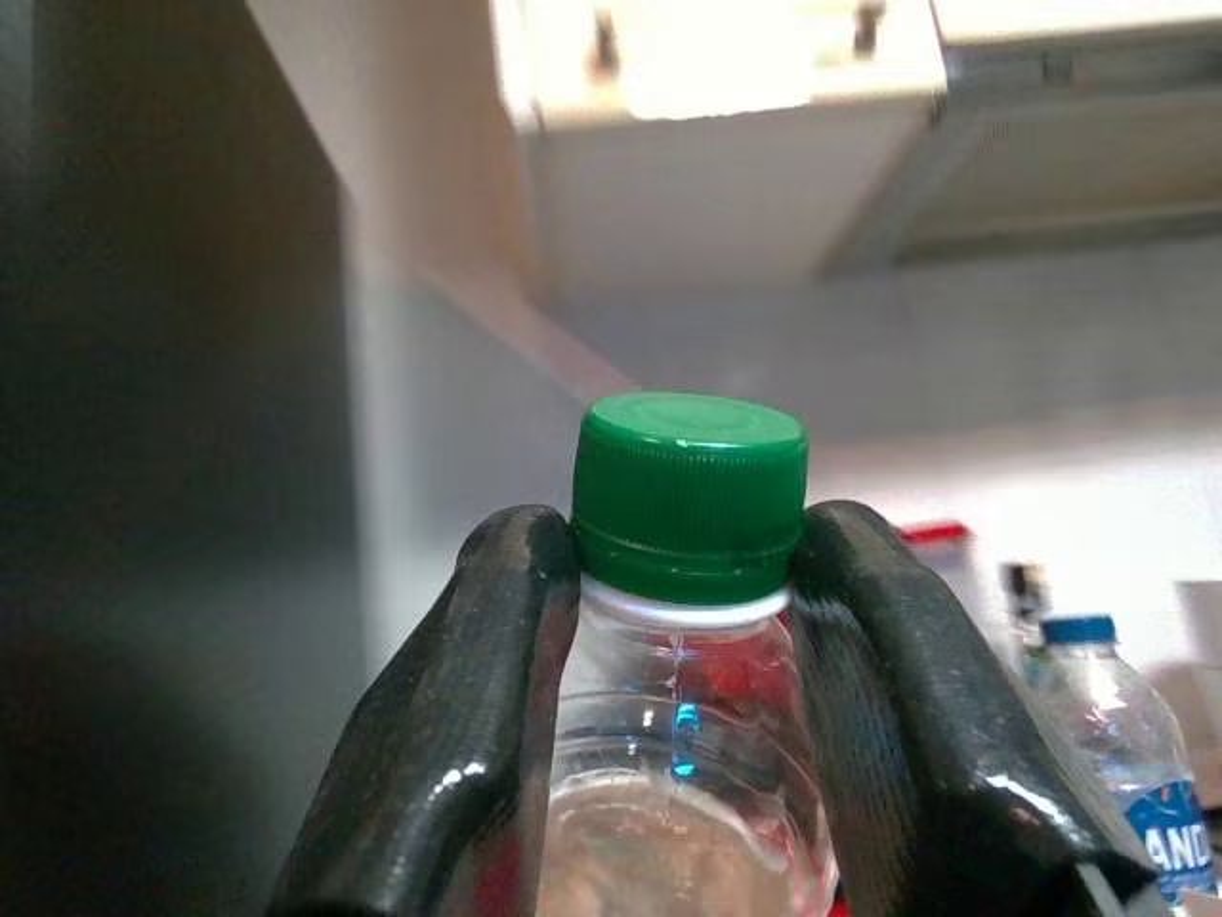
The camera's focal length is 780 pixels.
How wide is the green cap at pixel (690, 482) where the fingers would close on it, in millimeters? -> Just about 26 millimeters.
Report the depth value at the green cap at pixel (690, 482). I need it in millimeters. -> 84 millimeters, roughly.
